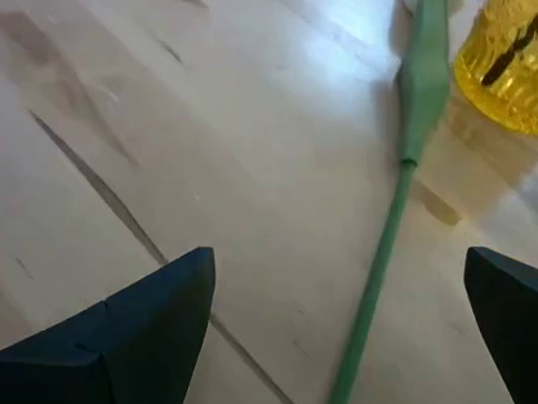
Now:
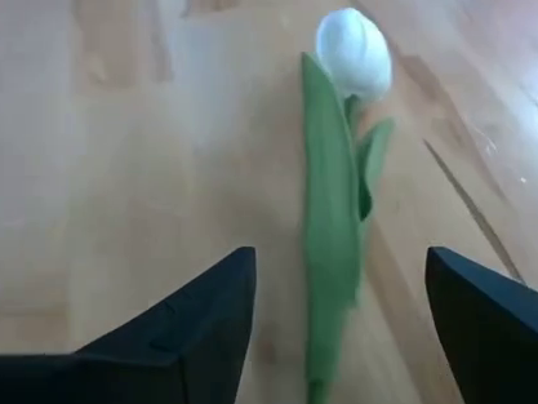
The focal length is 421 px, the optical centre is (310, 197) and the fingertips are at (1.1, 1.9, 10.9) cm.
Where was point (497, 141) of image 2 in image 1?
[120, 93]
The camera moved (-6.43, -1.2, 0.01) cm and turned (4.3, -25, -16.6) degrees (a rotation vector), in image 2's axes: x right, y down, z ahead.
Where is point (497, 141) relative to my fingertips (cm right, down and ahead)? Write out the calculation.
Match in image 1: (120, 93)
Lens distortion: small
With the camera's turn undone = (120, 93) rotated by (-4.3, 25, 16.6) degrees = (343, 113)
Disparity in x = 343 - 497 = -154 px
Pixels from centre = 343 - 310 = 33 px
Depth = (focal length · move right - pixels from centre · move ahead) / disparity = (421 · (-6.43) - 33 · 0.01) / (-154) = (-2707.03 - 0.33) / (-154) = -2707.36 / (-154) = 17.6 cm
Right of the camera = (x - centre x) · depth / focal length = (497 - 310) · 17.6 / 421 = 7.8 cm
Down from the camera = (y - centre y) · depth / focal length = (141 - 197) · 17.6 / 421 = -2.3 cm
From the fingertips = (right, down, depth) - fingertips = (7.8, -2.3, 17.6) - (1.1, 1.9, 10.9) = (6.7, -4.2, 6.7) cm
Between the fingers? no
